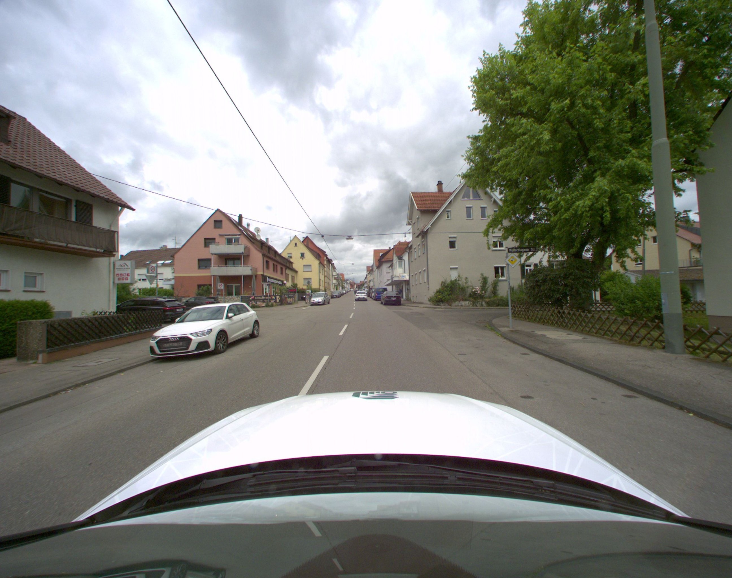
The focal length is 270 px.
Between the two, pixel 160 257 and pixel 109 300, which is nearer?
pixel 109 300

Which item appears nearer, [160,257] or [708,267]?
[708,267]

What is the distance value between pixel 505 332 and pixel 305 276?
53.7 m

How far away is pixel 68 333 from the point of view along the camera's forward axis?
798cm

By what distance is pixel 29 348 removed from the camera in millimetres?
7502

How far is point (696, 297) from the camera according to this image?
12267 millimetres

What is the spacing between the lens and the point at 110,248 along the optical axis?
12054mm

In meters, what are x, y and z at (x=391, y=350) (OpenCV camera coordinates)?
(0.51, 1.58, 6.89)

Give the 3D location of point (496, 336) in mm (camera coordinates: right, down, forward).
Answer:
(4106, 1605, 8982)

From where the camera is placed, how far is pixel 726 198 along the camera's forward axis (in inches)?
375

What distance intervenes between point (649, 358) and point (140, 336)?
50.2ft

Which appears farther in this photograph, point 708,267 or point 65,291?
point 65,291

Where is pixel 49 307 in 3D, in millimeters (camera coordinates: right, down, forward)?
(-10517, 656, 8960)

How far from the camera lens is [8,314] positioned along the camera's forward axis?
7.94m

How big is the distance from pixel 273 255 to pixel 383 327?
1565 inches

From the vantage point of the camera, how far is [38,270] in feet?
33.7

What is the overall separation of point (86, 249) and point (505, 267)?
29.5 meters

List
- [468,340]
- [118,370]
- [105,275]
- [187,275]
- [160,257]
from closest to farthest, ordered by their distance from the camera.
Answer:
[118,370] → [468,340] → [105,275] → [187,275] → [160,257]

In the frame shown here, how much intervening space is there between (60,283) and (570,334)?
18723 millimetres

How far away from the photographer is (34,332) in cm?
751

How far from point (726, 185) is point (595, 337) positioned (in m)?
7.97

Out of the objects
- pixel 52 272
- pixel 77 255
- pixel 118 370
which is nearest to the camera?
pixel 118 370

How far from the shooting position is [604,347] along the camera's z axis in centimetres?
648
